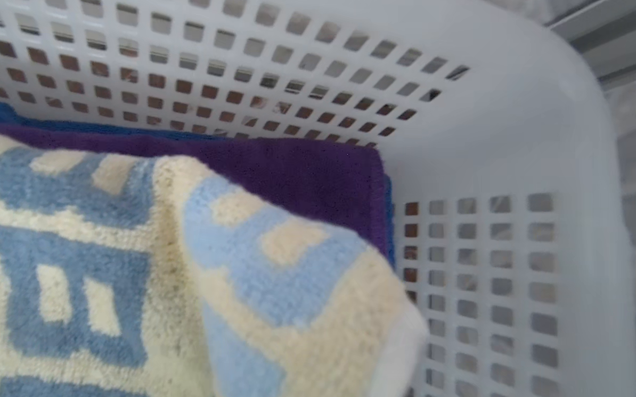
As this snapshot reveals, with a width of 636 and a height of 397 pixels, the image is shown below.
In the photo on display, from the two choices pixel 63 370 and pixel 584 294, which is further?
pixel 584 294

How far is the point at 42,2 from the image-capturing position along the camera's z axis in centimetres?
9.7

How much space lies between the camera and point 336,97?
0.153 metres

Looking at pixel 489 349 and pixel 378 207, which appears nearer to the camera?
pixel 489 349

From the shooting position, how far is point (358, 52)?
0.129 meters

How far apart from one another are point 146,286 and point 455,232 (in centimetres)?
13.4

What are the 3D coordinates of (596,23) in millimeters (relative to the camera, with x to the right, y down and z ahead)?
(133, -81, 202)

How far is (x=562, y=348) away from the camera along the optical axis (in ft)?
0.464

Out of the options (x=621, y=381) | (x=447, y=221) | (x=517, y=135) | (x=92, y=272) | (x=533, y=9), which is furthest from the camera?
(x=533, y=9)

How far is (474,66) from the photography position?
0.459ft

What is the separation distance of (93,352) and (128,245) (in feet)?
0.101

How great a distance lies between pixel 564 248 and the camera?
0.470 ft

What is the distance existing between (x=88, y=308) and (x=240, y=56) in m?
0.091

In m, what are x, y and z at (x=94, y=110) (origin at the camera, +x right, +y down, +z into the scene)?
(-0.098, -0.036, 0.142)

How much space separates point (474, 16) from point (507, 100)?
3.9 centimetres

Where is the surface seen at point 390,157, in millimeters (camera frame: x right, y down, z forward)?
(34, -19, 190)

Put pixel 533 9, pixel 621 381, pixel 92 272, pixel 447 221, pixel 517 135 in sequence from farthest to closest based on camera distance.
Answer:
pixel 533 9 > pixel 447 221 > pixel 517 135 > pixel 621 381 > pixel 92 272

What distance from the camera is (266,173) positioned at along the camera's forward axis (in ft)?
0.539

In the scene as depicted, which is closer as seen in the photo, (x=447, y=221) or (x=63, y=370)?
(x=63, y=370)

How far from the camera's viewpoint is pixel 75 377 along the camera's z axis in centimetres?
9.2

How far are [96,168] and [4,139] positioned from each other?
3.2 centimetres

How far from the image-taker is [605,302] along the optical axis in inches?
5.38

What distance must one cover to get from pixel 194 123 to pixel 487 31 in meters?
0.116
